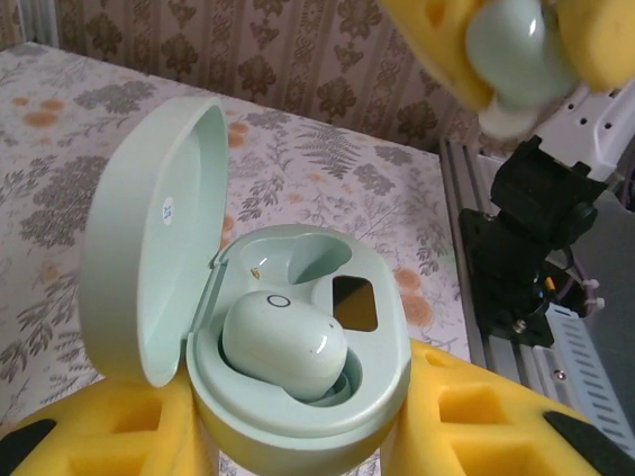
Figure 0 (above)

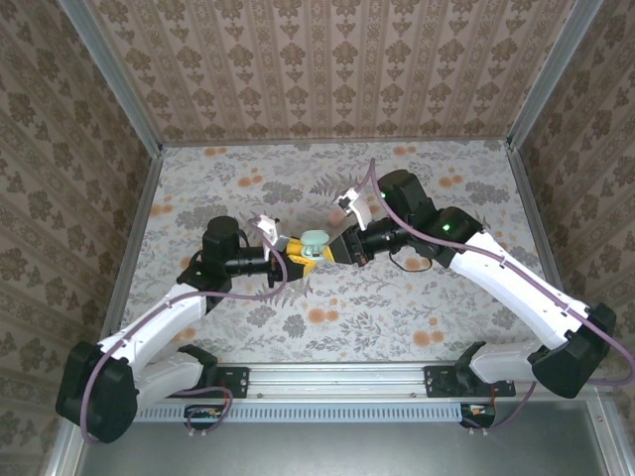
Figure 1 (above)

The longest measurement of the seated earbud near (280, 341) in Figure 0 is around 21 millimeters.
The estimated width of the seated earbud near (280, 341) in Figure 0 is 14 millimeters.
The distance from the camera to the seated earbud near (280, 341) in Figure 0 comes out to 68 millimeters.
